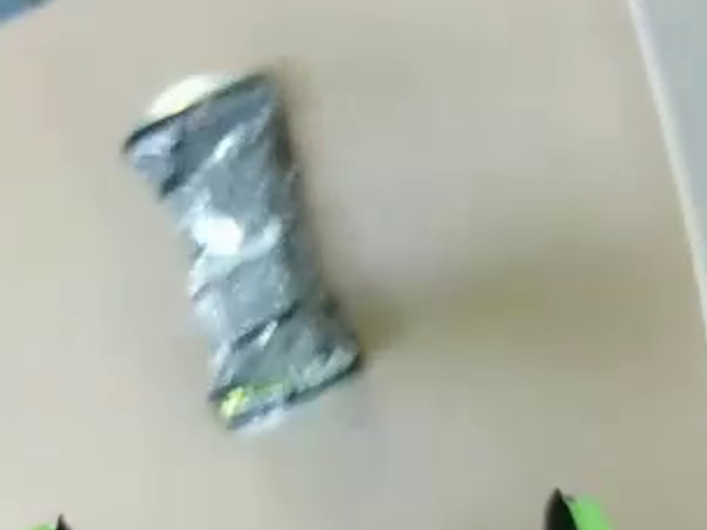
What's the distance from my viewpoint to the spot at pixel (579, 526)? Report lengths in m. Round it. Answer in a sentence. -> The spot at pixel (579, 526) is at a depth of 0.13 m.
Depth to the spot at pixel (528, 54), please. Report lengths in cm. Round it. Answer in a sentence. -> The spot at pixel (528, 54) appears at a camera distance of 28 cm.
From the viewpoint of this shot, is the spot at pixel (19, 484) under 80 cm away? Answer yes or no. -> Yes.
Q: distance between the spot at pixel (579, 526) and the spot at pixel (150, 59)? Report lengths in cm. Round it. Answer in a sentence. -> The distance separating the spot at pixel (579, 526) and the spot at pixel (150, 59) is roughly 23 cm.
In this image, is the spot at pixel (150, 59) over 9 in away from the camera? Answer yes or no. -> Yes.
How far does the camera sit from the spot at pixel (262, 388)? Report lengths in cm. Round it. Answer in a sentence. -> From the viewpoint of this photo, the spot at pixel (262, 388) is 26 cm away.
